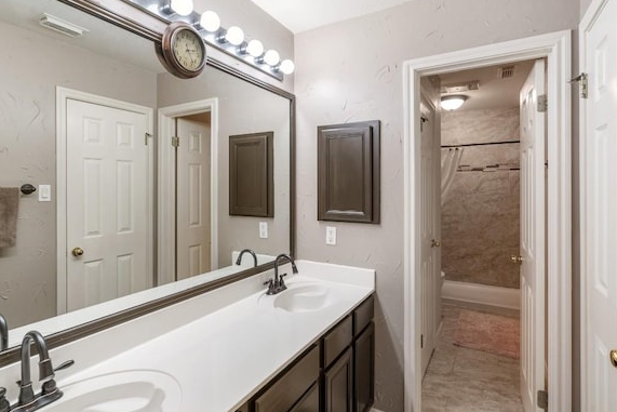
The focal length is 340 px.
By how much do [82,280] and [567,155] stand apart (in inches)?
79.6

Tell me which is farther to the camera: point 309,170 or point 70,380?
point 309,170

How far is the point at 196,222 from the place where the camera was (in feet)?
5.28

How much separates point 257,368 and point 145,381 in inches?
13.3

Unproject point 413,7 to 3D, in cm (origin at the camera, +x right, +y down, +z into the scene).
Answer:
(58, -109, 183)

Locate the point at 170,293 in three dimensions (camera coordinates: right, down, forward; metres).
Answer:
(-0.57, 0.36, 1.38)

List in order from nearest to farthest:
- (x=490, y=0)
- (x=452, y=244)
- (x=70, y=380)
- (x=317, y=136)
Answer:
(x=70, y=380) → (x=490, y=0) → (x=317, y=136) → (x=452, y=244)

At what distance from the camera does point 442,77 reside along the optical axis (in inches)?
110

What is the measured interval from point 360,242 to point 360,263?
0.12 meters

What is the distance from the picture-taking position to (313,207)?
2169mm

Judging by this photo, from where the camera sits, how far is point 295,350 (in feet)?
3.97

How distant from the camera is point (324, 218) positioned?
2113 millimetres

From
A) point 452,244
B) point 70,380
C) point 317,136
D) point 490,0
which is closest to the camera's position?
point 70,380

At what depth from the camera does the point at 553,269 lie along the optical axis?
1.57 meters

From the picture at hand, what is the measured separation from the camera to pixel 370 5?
1.87 meters

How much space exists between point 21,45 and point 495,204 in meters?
4.16

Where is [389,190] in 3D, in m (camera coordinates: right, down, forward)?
(0.47, -0.09, 1.93)

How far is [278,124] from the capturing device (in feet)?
6.81

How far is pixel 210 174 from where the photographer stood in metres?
1.66

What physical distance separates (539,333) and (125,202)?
80.1 inches

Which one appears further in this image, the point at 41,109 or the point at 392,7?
the point at 392,7

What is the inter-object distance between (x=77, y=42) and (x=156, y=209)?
2.09ft

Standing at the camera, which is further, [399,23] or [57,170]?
[399,23]
